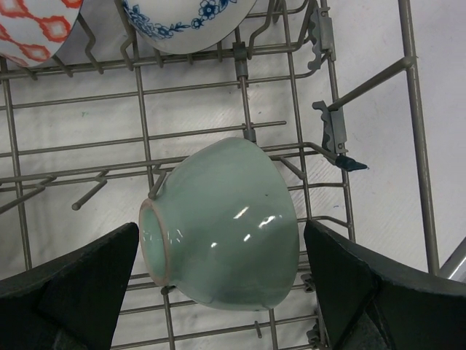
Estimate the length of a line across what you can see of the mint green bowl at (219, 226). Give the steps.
True size ≈ 9.9 cm
Edge pixels: (214, 144), (223, 308)
Size in the image = √((223 − 214)² + (308 − 144)²) = 164 px
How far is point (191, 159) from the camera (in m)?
0.180
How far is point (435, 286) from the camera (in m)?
0.064
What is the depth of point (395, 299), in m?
0.066
